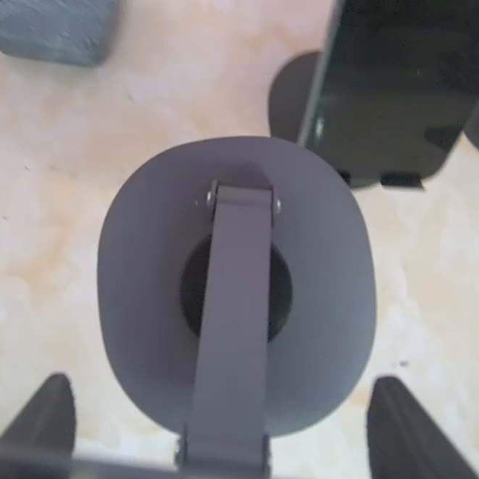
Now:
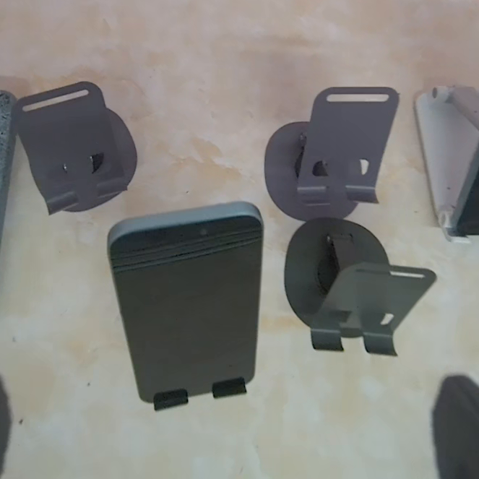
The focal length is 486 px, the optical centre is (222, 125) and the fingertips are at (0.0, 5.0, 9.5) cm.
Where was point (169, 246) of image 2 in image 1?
out of view
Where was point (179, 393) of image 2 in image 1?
[341, 173]
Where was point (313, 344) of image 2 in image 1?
out of view
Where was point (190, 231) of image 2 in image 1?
out of view
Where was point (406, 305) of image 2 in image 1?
out of view
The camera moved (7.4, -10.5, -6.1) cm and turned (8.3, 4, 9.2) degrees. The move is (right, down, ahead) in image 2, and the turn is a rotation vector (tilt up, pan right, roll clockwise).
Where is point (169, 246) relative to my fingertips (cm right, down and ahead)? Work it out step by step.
Match in image 1: out of view, so can't triangulate
Estimated depth ≈ 21.5 cm
Right of the camera ≈ -2.3 cm
Down from the camera ≈ 5.0 cm
From the fingertips = (right, down, depth) - fingertips = (-2.3, 5.0, 21.5) - (0.0, 5.0, 9.5) = (-2.3, 0.0, 12.0) cm
Between the fingers? no
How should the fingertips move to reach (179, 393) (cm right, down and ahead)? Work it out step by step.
Match in image 1: (341, 173)
Lens distortion: small, but non-square pixels can throw off triangulation
Estimated depth ≈ 29.3 cm
Right of the camera ≈ -2.6 cm
Down from the camera ≈ 15.1 cm
From the fingertips = (right, down, depth) - fingertips = (-2.6, 15.1, 29.3) - (0.0, 5.0, 9.5) = (-2.6, 10.1, 19.8) cm
Between the fingers? no
